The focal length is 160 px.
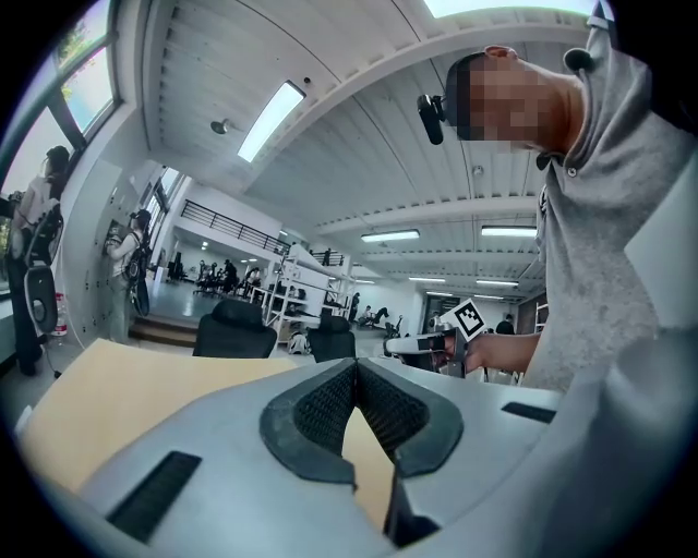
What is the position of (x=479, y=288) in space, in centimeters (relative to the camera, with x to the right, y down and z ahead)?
(368.4, 30.4, 404.0)

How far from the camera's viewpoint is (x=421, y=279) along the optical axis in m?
4.376

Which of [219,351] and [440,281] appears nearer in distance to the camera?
[219,351]

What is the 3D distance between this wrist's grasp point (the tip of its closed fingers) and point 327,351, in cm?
132.8

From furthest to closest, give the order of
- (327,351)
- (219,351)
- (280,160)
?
(280,160), (327,351), (219,351)

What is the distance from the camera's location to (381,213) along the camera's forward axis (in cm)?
284.5

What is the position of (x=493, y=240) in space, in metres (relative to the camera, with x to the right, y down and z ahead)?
(2.826, -0.745, 2.634)

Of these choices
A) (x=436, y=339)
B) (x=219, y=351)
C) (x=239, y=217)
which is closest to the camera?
(x=436, y=339)

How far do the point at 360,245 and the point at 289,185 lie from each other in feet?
7.442

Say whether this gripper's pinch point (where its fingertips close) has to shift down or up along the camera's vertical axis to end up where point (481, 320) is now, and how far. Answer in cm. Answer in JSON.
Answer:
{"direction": "down", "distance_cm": 3.0}

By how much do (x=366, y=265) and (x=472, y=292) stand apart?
3.205 m

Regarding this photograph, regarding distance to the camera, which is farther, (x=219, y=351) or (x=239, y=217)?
(x=239, y=217)

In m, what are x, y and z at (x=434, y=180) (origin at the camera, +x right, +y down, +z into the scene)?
(1.083, -1.268, 1.825)

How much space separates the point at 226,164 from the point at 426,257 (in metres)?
4.599

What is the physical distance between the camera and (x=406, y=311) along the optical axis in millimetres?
4456

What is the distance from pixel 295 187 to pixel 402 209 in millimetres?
1874

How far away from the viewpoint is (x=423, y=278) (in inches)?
172.32

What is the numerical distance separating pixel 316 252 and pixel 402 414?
16.534ft

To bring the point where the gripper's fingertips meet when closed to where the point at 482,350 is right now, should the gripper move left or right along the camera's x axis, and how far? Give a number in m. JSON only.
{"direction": "right", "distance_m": 0.247}

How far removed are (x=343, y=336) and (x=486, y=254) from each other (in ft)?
12.200

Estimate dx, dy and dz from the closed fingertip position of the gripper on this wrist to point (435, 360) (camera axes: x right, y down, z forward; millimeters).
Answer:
(139, 91, 142)

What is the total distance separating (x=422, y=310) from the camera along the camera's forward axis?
14.944 ft

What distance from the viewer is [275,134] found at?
1.470 metres

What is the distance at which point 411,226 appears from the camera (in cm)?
299.5

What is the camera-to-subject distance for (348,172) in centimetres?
205.3

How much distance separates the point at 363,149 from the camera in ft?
5.366

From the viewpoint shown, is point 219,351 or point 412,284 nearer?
point 219,351
